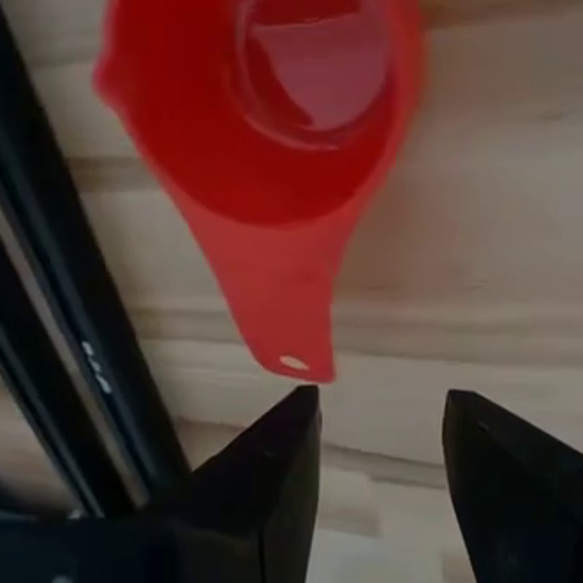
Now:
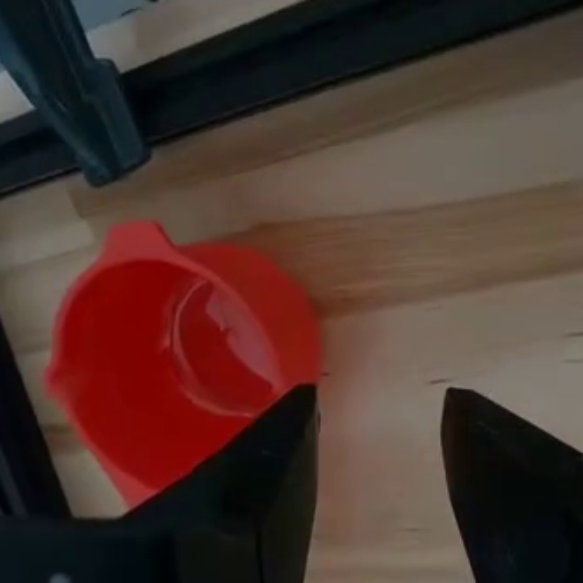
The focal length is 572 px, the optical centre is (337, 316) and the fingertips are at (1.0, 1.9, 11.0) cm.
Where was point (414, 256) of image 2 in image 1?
out of view
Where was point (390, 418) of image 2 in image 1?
[481, 162]
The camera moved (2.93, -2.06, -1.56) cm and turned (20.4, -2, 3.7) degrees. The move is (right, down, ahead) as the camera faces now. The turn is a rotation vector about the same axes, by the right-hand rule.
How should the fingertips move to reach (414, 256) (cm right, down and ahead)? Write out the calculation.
Match in image 1: out of view, so can't triangulate
Estimated depth ~ 17.0 cm
Right of the camera = (x - centre x) * depth / focal length = (414 - 337) * 17.0 / 572 = 2.3 cm
Down from the camera = (y - centre y) * depth / focal length = (256 - 316) * 17.0 / 572 = -1.8 cm
Offset = (right, down, depth) - fingertips = (2.3, -1.8, 17.0) - (1.0, 1.9, 11.0) = (1.3, -3.7, 6.0) cm
Would closing now pinch that exact spot? no
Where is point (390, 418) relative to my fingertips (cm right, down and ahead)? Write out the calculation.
Match in image 1: (481, 162)
Lens distortion: small
With the camera's turn undone = (481, 162) rotated by (-20.4, 2, -3.7) degrees = (494, 359)
Shift in x = 494 - 390 = 104 px
Pixels from centre = 494 - 337 = 157 px
Depth = (focal length * move right - pixels from centre * move ahead) / shift = (572 * 2.93 - 157 * (-1.56)) / 104 = (1675.96 - (-244.92)) / 104 = 1920.88 / 104 = 18.5 cm
Right of the camera = (x - centre x) * depth / focal length = (390 - 337) * 18.5 / 572 = 1.7 cm
Down from the camera = (y - centre y) * depth / focal length = (418 - 316) * 18.5 / 572 = 3.3 cm
Offset = (right, down, depth) - fingertips = (1.7, 3.3, 18.5) - (1.0, 1.9, 11.0) = (0.7, 1.4, 7.5) cm
Would closing now pinch that exact spot? no
